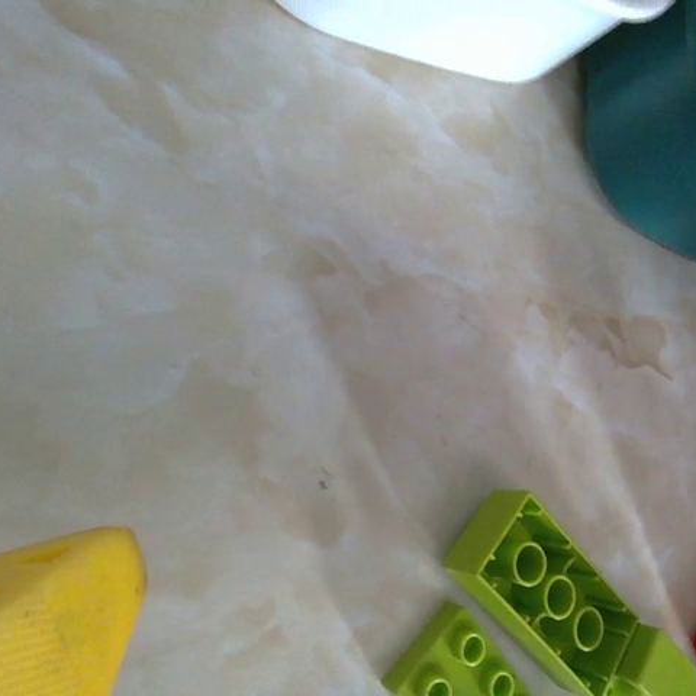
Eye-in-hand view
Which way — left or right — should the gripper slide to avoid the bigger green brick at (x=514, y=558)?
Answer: Left.
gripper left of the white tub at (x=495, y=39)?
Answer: Yes.
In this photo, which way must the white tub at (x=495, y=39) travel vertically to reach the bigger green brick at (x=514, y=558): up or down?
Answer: Down.
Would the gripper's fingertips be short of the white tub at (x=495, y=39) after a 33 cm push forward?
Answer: No.
